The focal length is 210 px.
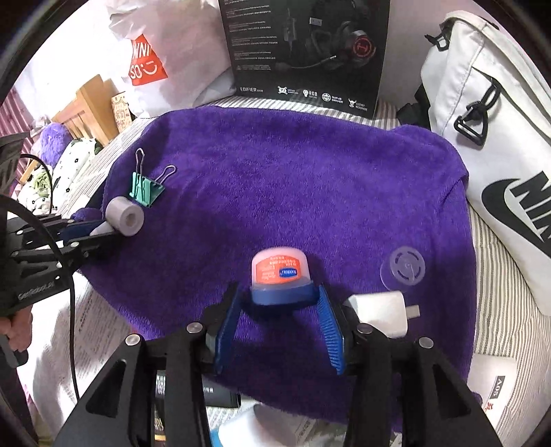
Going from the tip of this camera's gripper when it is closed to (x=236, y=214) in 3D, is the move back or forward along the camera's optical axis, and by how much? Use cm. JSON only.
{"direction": "forward", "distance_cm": 3.3}

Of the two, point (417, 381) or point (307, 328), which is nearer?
point (417, 381)

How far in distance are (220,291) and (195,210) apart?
7.5 centimetres

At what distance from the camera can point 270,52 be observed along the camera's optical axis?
198 mm

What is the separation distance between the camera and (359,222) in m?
0.149

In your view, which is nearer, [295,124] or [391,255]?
[391,255]

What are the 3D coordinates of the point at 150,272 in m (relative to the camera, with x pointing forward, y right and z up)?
(0.142, -0.102, -0.030)

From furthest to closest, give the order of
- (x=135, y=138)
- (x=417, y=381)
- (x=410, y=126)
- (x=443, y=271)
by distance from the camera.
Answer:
(x=135, y=138), (x=410, y=126), (x=443, y=271), (x=417, y=381)

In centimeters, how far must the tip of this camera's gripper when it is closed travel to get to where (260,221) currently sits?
5.6

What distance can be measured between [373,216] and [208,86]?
300mm

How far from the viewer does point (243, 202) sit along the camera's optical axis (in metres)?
0.167

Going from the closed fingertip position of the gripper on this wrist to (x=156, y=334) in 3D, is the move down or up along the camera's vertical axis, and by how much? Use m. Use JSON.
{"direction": "down", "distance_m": 0.018}

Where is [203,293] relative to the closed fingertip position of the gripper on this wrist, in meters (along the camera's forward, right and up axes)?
(0.003, -0.053, -0.004)

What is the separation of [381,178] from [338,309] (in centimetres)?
12.9

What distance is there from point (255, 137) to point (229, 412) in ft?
0.772

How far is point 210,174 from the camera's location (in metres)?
0.188

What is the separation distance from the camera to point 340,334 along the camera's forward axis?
75 mm

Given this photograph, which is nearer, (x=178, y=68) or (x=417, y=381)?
(x=417, y=381)

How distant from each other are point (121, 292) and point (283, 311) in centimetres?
13.0

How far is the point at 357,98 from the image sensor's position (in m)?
0.213

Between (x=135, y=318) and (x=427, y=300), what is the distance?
0.186 m

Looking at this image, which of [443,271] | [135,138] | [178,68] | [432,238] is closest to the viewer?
[443,271]

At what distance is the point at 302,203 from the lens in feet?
0.532

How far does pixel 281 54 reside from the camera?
19.7cm

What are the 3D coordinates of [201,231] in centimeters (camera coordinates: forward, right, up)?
(15.7, -6.0, 0.2)

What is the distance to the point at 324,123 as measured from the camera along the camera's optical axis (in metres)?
0.171

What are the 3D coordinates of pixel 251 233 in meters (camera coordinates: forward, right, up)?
(0.152, -0.020, 0.001)
